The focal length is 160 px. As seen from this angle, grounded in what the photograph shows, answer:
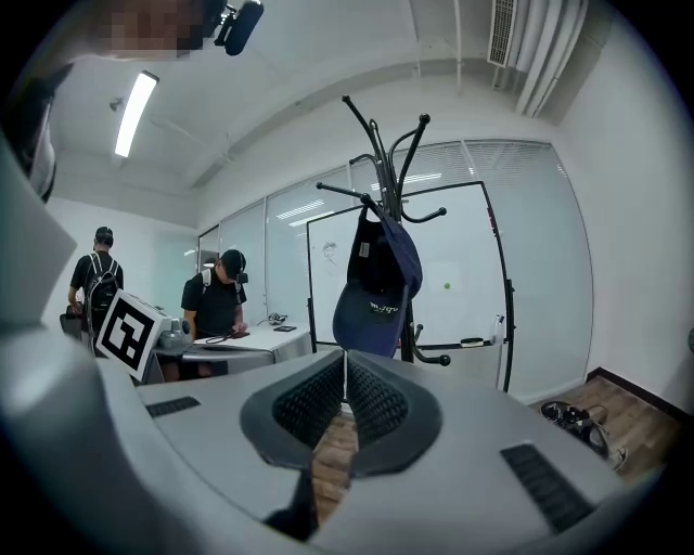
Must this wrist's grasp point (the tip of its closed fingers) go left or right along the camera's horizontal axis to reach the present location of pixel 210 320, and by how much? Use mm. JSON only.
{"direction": "left", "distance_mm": 1009}

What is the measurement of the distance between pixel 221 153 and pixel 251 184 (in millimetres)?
1042

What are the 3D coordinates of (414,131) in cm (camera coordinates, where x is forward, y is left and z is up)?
(40.9, -21.5, 45.6)

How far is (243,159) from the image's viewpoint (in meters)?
2.16

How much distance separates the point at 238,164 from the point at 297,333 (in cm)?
298.7

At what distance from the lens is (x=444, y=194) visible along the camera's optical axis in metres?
0.82

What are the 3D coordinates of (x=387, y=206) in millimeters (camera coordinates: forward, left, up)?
(393, -101, 169)

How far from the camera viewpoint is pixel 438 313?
799mm

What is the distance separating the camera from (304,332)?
115.4 centimetres

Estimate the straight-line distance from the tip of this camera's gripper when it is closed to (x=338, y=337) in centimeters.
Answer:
19.3

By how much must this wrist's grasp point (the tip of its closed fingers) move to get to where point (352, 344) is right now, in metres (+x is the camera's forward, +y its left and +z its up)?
(0.178, -0.016, -0.076)

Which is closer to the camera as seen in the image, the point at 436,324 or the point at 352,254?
the point at 352,254

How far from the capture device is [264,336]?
104.8 cm

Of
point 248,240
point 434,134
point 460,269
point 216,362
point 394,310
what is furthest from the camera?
point 248,240

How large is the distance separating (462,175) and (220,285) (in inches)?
85.62

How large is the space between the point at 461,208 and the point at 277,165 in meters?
2.18

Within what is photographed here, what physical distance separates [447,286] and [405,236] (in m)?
0.68

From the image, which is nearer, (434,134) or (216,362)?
(216,362)

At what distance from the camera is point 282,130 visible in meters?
1.87

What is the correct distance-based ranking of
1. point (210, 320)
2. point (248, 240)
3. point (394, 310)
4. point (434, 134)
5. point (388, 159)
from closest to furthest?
point (394, 310) < point (388, 159) < point (210, 320) < point (434, 134) < point (248, 240)

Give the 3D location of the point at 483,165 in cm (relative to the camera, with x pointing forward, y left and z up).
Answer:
(102.4, -117.0, 93.4)

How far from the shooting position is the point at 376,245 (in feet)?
1.11

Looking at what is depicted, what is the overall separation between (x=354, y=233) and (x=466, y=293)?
74.3cm

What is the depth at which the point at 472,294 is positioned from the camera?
735mm

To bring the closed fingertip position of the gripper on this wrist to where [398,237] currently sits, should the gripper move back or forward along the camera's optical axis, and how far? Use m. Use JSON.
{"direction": "forward", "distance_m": 0.173}

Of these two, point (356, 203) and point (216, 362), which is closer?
point (216, 362)

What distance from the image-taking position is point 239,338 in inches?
37.63
